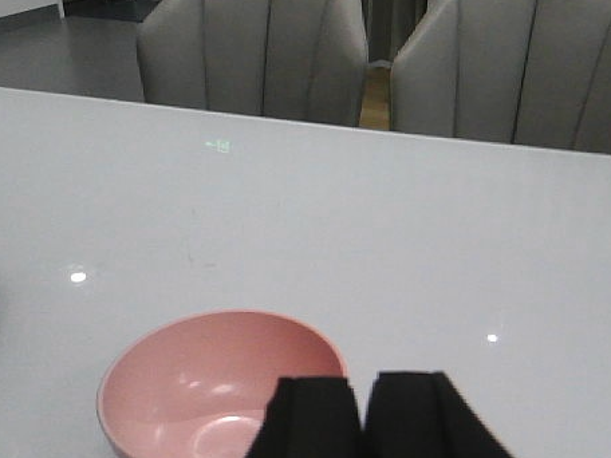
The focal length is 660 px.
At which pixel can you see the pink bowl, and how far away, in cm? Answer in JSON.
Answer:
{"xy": [211, 395], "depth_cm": 41.5}

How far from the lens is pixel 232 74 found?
1.432 metres

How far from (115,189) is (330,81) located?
68.7cm

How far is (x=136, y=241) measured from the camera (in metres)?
0.622

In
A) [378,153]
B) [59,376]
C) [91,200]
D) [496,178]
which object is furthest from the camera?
[378,153]

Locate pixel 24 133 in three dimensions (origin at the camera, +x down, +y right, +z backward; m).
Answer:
(-0.120, -0.353, -0.867)

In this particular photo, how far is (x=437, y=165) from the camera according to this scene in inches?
31.06

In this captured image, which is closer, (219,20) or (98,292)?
(98,292)

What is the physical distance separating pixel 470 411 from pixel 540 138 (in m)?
1.240

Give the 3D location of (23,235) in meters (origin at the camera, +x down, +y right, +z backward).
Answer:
(0.006, -0.259, -0.631)

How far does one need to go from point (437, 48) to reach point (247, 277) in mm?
809

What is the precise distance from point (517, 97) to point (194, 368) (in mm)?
1027

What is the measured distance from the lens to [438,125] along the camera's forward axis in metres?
1.259

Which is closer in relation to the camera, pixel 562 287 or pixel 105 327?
pixel 105 327

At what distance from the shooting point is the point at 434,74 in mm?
1226

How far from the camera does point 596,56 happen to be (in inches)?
45.78

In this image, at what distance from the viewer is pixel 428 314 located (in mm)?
521

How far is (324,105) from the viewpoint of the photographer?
4.370 ft
